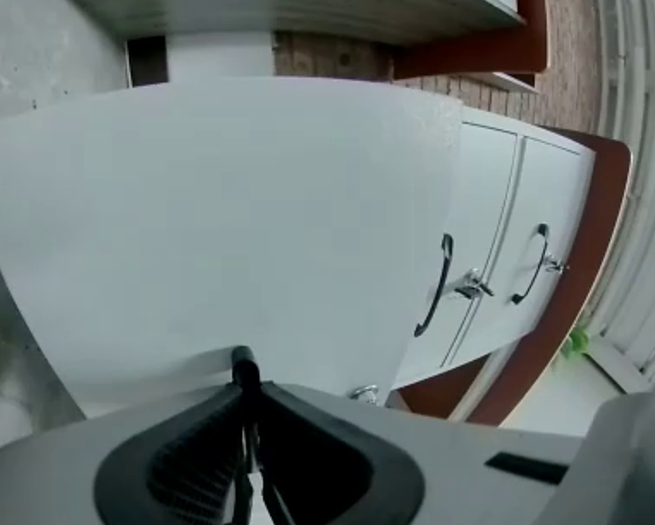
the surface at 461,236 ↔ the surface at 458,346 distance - 17.7 cm
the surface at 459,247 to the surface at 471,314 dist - 11.6 cm
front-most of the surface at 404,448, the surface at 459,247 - the surface at 404,448
